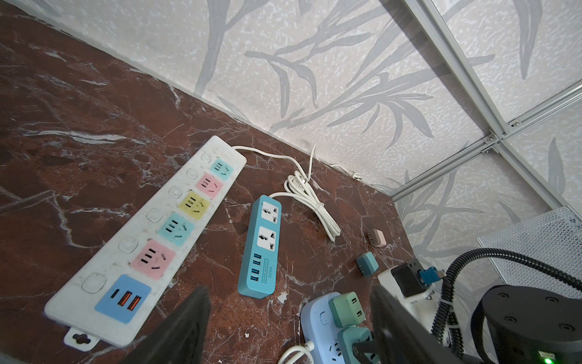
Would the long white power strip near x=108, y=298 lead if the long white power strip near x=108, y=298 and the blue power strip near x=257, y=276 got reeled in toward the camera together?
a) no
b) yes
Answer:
b
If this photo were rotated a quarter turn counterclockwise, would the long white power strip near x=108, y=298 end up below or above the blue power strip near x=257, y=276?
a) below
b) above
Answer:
a
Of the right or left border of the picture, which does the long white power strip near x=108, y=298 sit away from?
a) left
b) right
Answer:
b
